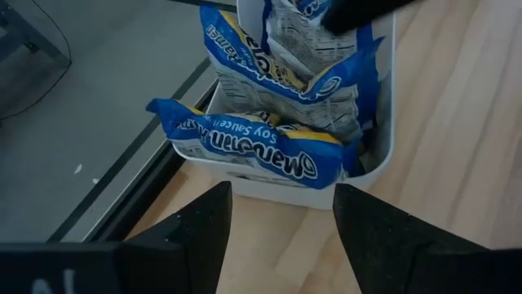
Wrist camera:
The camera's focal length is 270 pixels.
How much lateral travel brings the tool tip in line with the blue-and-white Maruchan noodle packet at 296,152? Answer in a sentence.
The horizontal offset in the image from the tool tip to the blue-and-white Maruchan noodle packet at 296,152 is 0.6 cm to the right.
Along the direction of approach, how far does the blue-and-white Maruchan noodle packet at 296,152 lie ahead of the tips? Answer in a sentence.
The axial distance from the jaws to the blue-and-white Maruchan noodle packet at 296,152 is 2.2 cm.
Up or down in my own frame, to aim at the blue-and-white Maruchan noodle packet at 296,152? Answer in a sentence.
Going by the hand-eye camera, the hand must shift toward the blue-and-white Maruchan noodle packet at 296,152 up.
